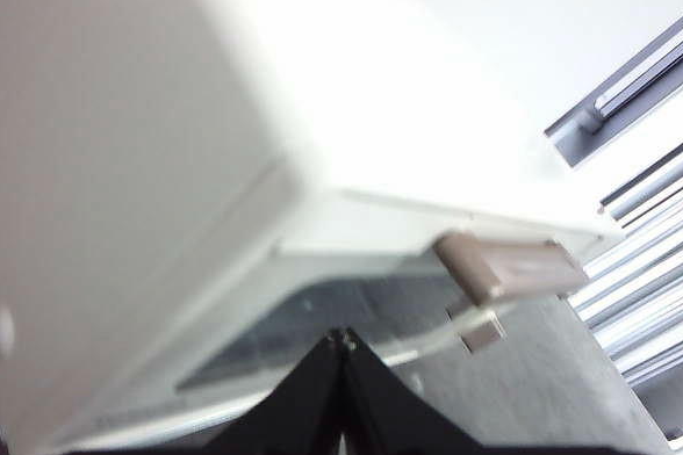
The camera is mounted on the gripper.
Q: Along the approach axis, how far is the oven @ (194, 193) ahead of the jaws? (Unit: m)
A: 0.026 m.
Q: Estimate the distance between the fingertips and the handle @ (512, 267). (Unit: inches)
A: 4.0 in.
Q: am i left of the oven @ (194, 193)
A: No.
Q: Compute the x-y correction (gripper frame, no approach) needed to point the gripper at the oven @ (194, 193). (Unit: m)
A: Left 0.039 m; up 0.035 m.
